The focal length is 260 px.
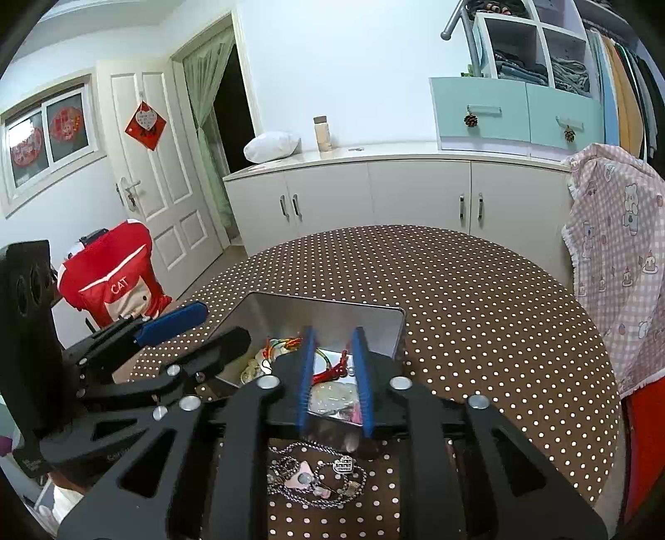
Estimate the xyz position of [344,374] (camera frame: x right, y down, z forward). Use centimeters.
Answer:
(1.1, 8.9, 21.1)

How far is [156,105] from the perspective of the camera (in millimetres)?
1335

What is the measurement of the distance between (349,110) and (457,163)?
74.9cm

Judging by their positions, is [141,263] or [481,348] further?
[141,263]

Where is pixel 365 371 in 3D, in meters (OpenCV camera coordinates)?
(0.012, 0.036, 0.086)

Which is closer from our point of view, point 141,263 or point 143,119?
point 141,263

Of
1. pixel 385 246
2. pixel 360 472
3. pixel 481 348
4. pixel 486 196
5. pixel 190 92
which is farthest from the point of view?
pixel 190 92

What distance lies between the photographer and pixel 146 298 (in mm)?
798

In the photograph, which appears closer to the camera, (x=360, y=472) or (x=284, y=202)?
(x=360, y=472)

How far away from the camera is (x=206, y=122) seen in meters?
1.933

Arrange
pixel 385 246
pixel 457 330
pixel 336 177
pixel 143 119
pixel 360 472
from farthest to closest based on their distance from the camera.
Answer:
pixel 143 119 > pixel 336 177 > pixel 385 246 > pixel 457 330 > pixel 360 472

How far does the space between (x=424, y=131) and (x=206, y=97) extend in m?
1.762

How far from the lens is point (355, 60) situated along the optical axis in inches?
39.53

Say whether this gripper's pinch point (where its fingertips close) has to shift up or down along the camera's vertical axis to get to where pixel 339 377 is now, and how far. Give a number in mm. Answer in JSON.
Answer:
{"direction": "down", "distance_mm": 56}

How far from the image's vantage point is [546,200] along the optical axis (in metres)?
0.642

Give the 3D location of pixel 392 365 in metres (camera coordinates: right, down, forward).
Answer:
(0.023, 0.036, 0.092)

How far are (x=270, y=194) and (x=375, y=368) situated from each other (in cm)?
114.5

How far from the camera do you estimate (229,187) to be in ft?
3.954

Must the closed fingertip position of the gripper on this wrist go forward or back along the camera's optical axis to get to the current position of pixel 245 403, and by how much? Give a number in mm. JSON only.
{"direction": "back", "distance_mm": 64}

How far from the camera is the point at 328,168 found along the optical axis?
95.0cm

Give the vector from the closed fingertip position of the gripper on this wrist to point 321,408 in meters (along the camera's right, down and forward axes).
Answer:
(-0.009, 0.071, 0.053)

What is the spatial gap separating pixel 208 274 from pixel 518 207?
2.117m

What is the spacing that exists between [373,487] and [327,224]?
1031 mm

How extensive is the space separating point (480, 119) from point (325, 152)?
778 mm

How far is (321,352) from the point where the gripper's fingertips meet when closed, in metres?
0.116

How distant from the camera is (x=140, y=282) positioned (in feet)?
2.548

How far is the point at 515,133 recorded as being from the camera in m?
0.649
